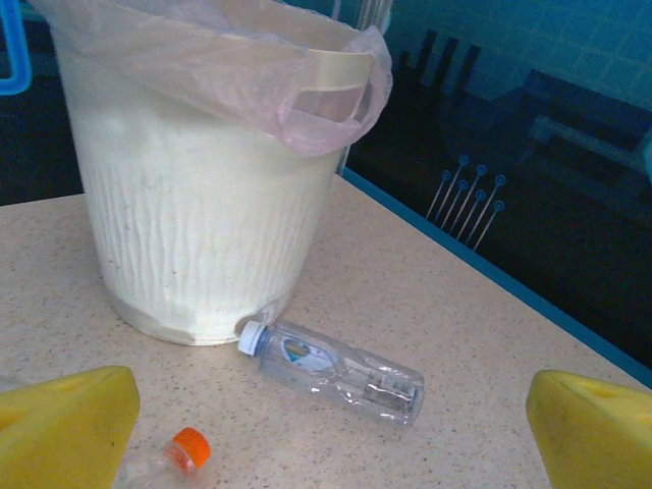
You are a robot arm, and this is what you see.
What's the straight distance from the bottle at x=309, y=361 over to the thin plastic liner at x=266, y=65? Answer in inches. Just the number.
10.1
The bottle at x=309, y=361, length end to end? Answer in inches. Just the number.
7.0
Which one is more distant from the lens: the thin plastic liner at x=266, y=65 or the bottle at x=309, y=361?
bottle
